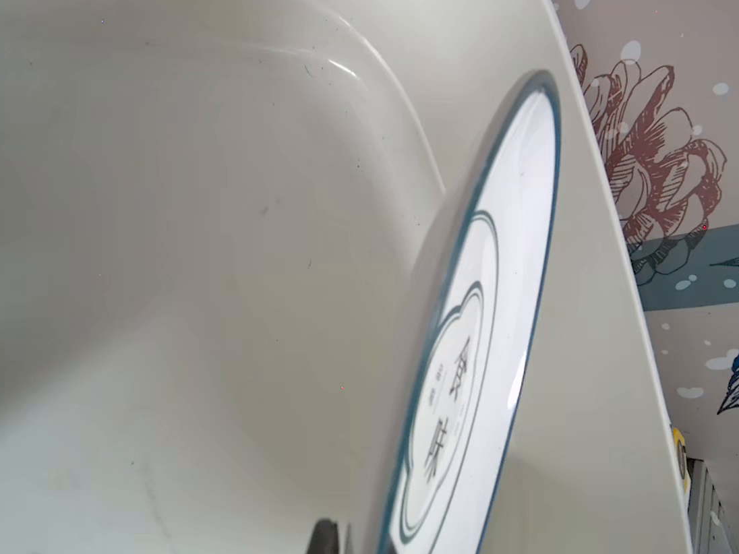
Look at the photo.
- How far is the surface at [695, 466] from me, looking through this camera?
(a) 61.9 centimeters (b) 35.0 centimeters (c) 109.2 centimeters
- a
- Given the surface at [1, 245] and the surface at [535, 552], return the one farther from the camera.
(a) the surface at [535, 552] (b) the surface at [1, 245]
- a
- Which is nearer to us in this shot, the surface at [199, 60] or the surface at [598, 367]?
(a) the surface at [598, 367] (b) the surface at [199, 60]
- b
